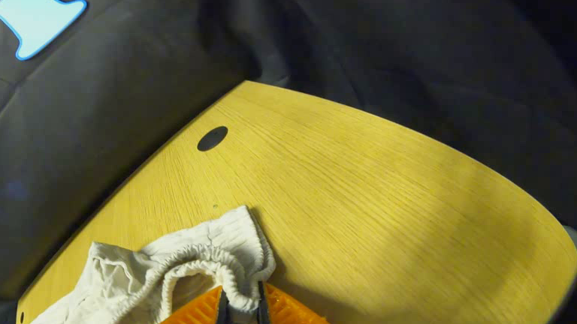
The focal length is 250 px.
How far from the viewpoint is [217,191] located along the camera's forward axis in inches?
10.18

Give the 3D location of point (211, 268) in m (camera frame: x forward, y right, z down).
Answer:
(0.130, -0.046, 0.074)

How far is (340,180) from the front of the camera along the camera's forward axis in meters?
0.205

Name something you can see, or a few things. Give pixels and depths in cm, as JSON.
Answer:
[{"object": "table", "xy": [395, 213], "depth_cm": 16.2}]

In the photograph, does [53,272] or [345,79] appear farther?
[345,79]

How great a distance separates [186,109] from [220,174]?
22.7 cm

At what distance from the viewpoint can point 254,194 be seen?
233mm

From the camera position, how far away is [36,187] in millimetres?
267

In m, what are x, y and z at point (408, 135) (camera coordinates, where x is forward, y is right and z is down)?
(0.206, 0.113, -0.031)

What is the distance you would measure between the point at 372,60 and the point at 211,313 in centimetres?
62.5

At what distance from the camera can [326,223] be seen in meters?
0.180

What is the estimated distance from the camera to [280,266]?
0.165m

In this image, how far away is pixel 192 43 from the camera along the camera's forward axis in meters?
0.373

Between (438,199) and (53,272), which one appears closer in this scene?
(438,199)

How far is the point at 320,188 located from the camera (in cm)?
20.7

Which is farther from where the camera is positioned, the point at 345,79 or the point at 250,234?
the point at 345,79

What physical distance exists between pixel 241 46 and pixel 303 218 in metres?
0.420

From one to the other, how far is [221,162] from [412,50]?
46.9 cm
